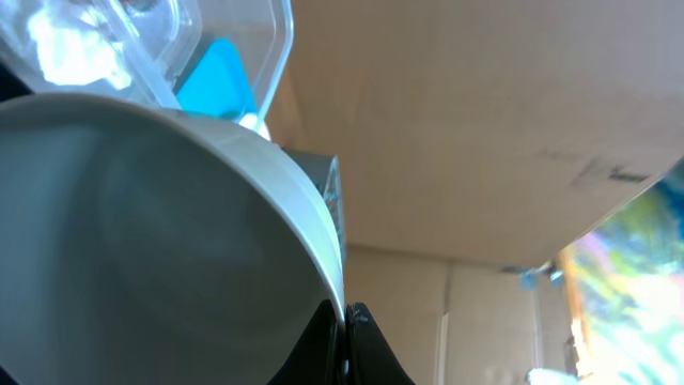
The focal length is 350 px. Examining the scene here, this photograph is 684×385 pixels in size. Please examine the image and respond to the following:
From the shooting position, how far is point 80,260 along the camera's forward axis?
0.402 feet

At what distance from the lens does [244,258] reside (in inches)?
5.63

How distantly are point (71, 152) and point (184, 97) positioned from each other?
0.254m

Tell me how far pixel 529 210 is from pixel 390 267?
523 mm

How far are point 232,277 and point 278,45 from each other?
0.241 metres

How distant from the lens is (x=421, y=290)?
120.6 centimetres

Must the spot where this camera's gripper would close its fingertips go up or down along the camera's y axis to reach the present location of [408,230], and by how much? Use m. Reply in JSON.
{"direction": "down", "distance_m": 0.085}

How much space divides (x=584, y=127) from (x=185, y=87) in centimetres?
68.1

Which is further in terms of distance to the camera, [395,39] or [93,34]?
[395,39]

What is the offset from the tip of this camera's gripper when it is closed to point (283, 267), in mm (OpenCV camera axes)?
(-23, -4, 44)

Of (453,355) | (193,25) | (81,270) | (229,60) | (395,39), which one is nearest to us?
(81,270)

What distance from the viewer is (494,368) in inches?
42.24

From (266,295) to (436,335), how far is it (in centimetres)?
112.1

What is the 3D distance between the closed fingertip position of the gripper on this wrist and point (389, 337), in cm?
113.0

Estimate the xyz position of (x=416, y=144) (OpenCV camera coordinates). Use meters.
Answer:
(0.162, -0.109, 0.776)

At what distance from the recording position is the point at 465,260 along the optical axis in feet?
4.010

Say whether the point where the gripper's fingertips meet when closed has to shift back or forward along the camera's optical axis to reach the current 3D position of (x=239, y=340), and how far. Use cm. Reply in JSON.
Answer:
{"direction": "forward", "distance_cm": 4.9}

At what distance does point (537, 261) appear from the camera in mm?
1138

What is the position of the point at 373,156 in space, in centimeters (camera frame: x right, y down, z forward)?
(7.3, -8.9, 84.2)

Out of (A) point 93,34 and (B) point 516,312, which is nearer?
(A) point 93,34

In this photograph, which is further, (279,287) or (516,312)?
(516,312)

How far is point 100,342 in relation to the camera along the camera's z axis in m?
0.124

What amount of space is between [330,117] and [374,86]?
0.134 metres

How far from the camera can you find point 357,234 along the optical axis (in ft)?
4.025

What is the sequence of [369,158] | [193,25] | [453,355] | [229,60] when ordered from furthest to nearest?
1. [453,355]
2. [369,158]
3. [229,60]
4. [193,25]

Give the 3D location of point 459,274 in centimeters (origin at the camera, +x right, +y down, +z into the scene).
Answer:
(41.1, 28.7, 123.2)

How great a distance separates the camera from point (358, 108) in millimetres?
718
